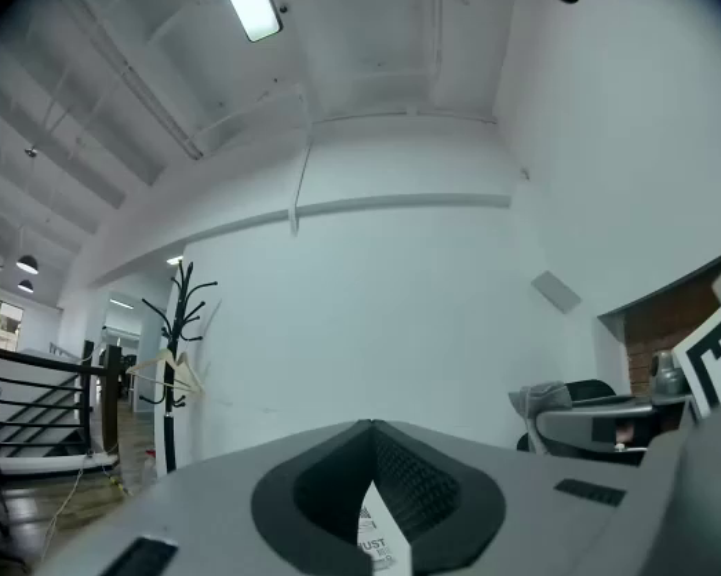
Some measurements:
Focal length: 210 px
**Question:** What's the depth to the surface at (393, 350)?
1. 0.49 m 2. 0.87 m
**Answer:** 2

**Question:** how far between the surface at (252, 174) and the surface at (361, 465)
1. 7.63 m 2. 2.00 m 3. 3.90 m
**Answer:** 2

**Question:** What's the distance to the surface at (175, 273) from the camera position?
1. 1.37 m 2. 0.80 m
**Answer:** 1

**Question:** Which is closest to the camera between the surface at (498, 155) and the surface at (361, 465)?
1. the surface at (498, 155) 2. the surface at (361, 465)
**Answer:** 2

